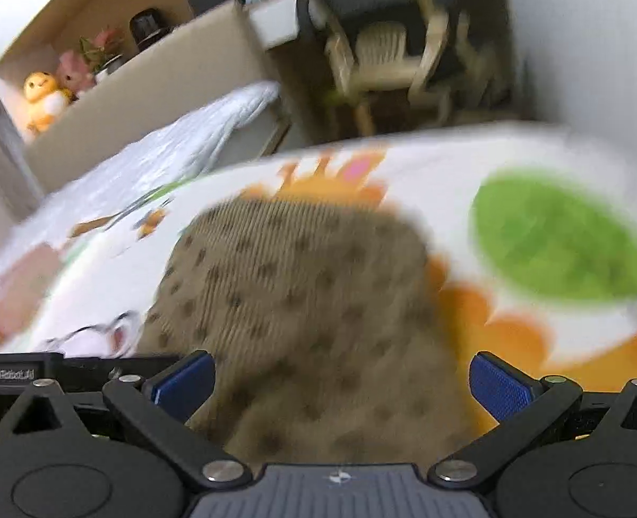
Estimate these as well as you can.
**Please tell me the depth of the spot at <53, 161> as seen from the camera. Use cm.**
168.1 cm

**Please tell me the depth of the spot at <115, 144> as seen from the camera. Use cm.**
156.5 cm

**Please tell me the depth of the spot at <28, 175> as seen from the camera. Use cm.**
217.7 cm

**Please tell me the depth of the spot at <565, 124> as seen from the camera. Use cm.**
107.0 cm

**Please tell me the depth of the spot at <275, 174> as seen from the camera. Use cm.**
46.2 cm

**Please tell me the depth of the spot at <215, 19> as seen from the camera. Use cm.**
121.5 cm

